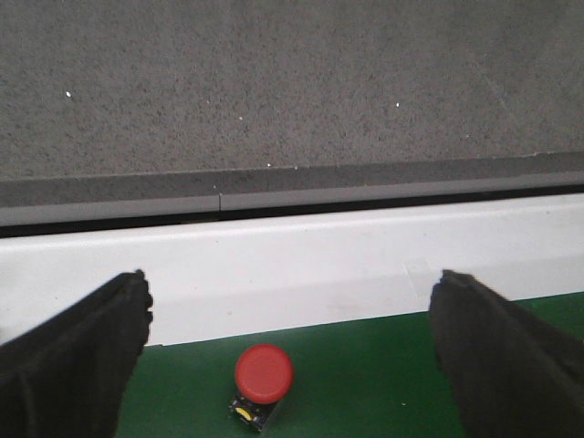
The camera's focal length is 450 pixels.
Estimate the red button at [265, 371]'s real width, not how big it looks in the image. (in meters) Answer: 0.037m
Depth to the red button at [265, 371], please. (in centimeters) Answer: 29.8cm
